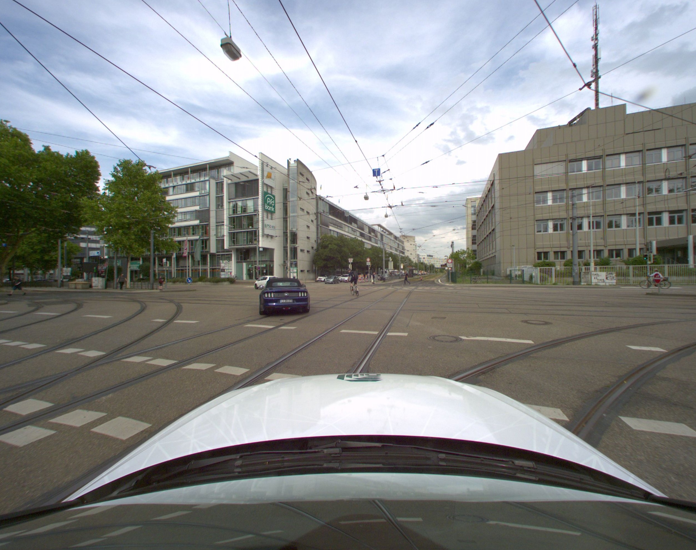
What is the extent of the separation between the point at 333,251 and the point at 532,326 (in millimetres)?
51039

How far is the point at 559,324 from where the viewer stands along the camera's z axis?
744 cm

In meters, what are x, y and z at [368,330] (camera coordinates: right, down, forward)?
(0.55, 1.47, 7.19)

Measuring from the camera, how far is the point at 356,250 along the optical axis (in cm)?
6948

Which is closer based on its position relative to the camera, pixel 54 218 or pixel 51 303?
pixel 51 303

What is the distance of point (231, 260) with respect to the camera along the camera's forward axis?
2271 inches

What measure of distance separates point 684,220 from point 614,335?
2106 inches

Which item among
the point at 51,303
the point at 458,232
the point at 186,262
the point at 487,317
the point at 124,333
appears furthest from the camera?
the point at 186,262

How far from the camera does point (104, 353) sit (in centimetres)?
562

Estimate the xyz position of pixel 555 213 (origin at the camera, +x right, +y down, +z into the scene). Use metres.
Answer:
(33.74, -9.87, 42.55)

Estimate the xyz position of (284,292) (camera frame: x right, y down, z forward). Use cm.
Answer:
(-221, 60, 954)

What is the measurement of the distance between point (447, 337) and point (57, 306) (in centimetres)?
2013

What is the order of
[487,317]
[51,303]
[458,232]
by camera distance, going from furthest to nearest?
[458,232] > [51,303] > [487,317]

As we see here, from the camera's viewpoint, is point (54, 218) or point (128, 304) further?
point (54, 218)

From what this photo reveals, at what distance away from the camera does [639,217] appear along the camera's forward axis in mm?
38954

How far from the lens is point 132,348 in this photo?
597 cm

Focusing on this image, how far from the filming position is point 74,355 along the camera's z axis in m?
5.54

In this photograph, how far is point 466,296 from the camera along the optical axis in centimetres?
1687

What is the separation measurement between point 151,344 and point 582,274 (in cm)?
3615

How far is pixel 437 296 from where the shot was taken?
17078 mm

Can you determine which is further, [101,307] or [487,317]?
[101,307]

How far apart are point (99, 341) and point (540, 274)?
3563cm

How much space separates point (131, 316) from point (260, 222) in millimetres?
44206
